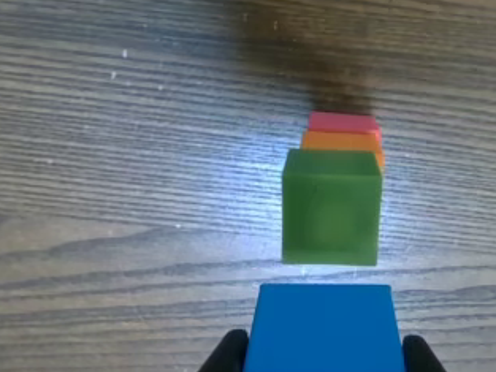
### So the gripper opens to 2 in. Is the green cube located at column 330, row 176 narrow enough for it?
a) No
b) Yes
b)

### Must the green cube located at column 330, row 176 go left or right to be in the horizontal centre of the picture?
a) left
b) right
a)

